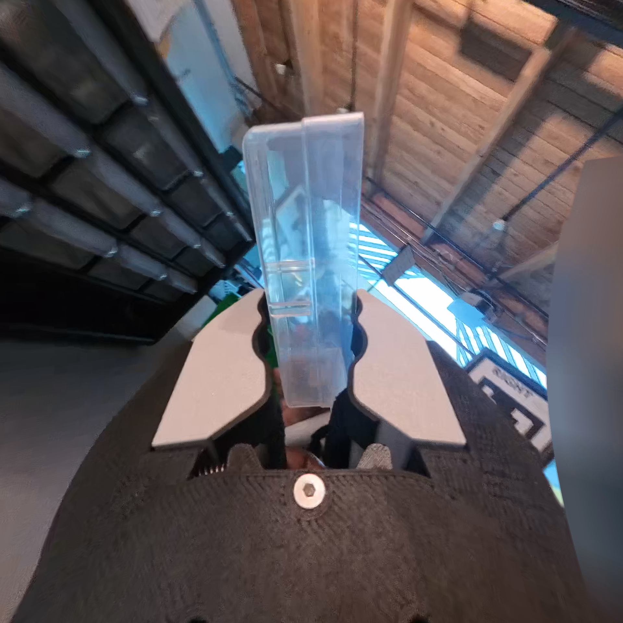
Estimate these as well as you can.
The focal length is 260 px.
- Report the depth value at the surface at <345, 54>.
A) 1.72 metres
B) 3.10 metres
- B
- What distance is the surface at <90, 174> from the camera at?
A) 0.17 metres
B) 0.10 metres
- A
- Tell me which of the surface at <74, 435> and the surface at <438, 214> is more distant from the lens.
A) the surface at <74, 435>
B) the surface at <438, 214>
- B
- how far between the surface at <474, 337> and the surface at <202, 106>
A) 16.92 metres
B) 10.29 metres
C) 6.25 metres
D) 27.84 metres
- C
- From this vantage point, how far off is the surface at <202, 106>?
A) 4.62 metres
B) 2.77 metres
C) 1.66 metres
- A
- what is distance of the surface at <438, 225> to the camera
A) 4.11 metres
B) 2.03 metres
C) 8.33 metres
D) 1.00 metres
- A
